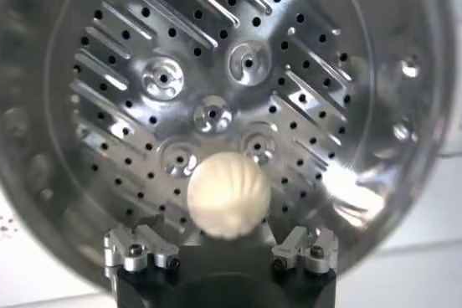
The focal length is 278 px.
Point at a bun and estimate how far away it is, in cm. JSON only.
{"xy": [229, 195], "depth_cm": 22.8}
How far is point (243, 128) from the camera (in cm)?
24.6
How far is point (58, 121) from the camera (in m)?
0.238
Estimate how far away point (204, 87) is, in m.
0.234
